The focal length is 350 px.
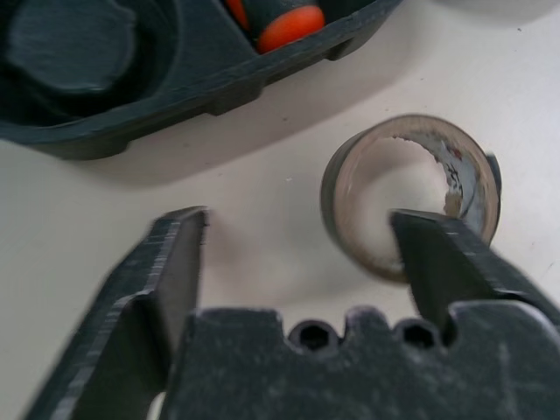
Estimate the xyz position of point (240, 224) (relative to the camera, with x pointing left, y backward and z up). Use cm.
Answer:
(1.1, -11.0, -0.5)

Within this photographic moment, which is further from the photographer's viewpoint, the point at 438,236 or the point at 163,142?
the point at 163,142

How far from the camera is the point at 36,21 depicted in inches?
3.77

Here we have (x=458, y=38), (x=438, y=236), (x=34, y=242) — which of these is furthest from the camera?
(x=458, y=38)

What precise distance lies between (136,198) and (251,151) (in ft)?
0.127

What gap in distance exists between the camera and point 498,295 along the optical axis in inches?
2.42

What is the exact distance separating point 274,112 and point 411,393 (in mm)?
92

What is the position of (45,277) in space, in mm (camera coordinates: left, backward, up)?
(68, -100, -21)

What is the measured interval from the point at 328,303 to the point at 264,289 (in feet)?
0.068

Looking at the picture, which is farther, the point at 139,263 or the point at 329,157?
the point at 329,157

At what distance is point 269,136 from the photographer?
0.115 metres

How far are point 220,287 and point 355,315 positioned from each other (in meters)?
0.057

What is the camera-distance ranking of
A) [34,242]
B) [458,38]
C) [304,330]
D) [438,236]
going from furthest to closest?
[458,38] > [34,242] > [438,236] > [304,330]

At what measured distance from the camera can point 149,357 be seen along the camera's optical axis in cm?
6.4

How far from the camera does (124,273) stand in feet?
0.217

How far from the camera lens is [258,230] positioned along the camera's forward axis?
0.110 m

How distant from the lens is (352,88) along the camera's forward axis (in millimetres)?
120

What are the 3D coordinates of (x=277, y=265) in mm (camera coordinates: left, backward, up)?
(0, -109, -18)

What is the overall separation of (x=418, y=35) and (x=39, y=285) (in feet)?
0.495

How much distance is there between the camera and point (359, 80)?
0.121 m

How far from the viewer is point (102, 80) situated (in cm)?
9.4

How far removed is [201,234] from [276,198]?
0.027 m

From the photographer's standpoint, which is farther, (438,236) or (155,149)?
(155,149)
